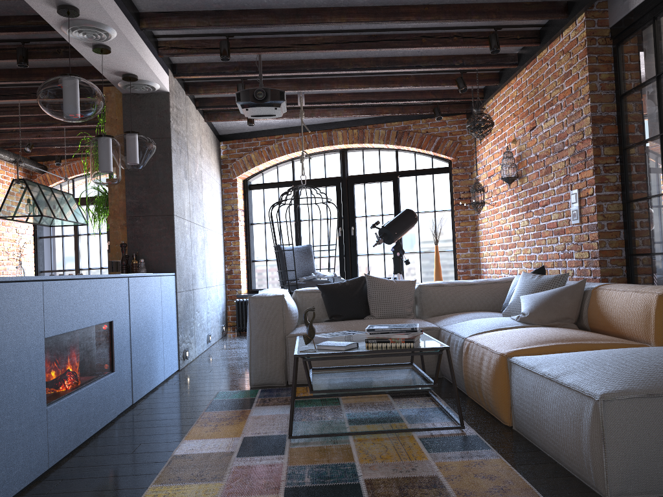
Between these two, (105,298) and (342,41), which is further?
(342,41)

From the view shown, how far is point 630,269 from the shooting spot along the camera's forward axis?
4.03 m

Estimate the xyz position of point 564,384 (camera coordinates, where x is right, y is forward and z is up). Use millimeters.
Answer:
(882, 2177, -503)

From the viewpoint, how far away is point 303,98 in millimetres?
6244

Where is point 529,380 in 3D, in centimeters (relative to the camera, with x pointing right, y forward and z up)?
(86, 250, -56)

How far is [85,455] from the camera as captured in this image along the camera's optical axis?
267 cm

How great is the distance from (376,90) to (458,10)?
2.06 meters

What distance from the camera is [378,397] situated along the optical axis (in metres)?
3.55

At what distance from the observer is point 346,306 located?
15.1 ft

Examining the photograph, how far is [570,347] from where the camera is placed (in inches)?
112

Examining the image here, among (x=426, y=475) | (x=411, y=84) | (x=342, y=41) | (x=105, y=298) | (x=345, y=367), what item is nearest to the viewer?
(x=426, y=475)

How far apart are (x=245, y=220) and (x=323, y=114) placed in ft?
6.78

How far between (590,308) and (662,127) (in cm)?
125

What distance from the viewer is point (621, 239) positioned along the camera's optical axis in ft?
13.4

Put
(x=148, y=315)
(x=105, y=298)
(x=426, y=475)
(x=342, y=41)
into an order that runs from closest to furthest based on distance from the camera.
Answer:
(x=426, y=475) < (x=105, y=298) < (x=148, y=315) < (x=342, y=41)

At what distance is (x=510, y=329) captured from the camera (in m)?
3.41

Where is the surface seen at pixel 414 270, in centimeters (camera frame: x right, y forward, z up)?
(645, 4489, -140)

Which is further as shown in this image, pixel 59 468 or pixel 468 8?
pixel 468 8

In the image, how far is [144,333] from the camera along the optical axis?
13.0 ft

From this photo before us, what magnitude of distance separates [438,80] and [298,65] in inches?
58.5

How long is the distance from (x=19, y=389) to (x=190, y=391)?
1871 millimetres

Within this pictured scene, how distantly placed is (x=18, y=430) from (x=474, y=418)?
2.11 metres

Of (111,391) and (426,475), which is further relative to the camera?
(111,391)
